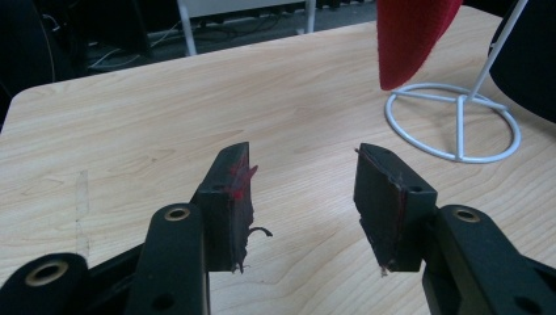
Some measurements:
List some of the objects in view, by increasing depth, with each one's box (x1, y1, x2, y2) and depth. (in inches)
1. black object: [354, 143, 556, 315]; 2.6 in
2. black object: [0, 143, 260, 315]; 2.6 in
3. white wire stand: [386, 0, 528, 164]; 11.3 in
4. black object: [490, 0, 556, 122]; 12.1 in
5. white wire stand: [177, 0, 316, 56]; 57.5 in

